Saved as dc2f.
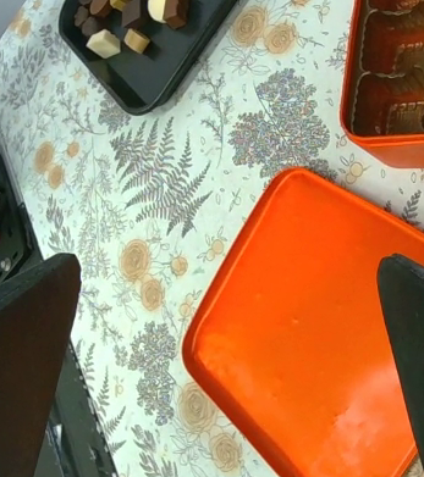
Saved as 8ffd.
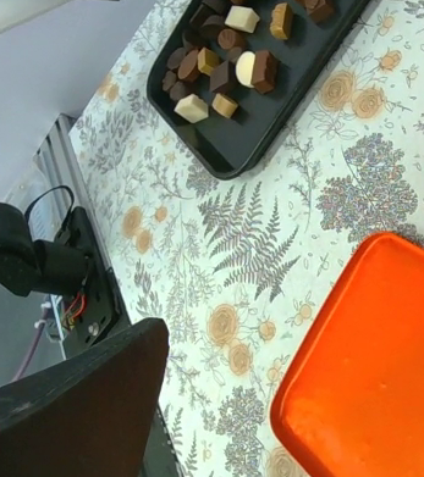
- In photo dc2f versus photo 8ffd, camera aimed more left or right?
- Right
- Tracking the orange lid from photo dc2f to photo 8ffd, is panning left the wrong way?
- Yes
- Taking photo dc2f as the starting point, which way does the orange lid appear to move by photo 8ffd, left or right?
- Right
